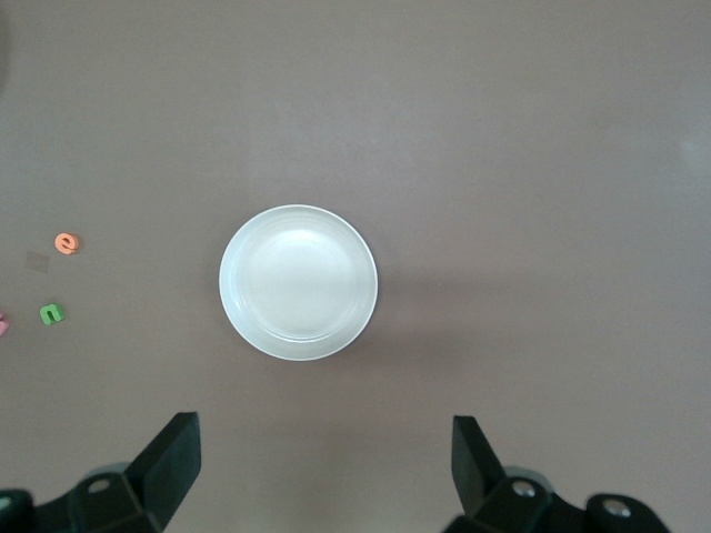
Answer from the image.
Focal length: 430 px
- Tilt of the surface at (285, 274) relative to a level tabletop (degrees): 1 degree
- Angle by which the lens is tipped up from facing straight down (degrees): 8 degrees
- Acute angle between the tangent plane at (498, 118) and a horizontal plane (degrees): 0 degrees
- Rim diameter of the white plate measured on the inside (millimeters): 186 mm
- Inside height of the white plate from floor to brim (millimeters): 19 mm
